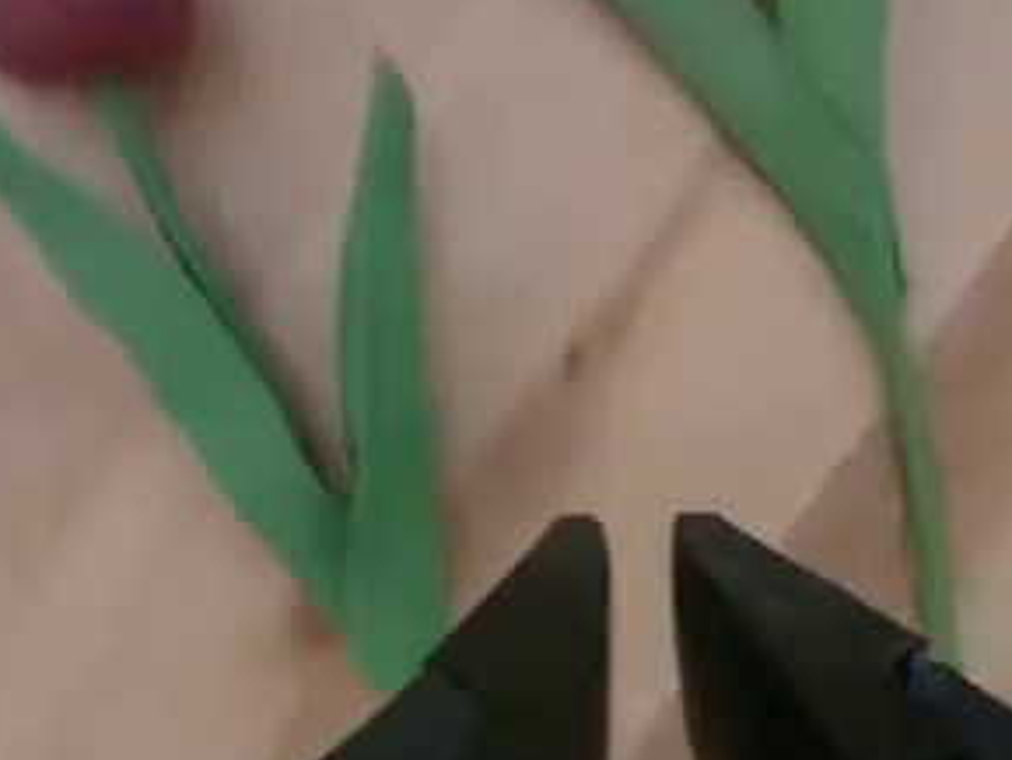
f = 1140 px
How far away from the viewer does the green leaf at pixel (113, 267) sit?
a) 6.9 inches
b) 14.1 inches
a
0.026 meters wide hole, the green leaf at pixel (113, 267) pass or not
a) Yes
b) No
a
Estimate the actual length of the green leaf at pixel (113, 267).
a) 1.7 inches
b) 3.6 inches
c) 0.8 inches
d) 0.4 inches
b
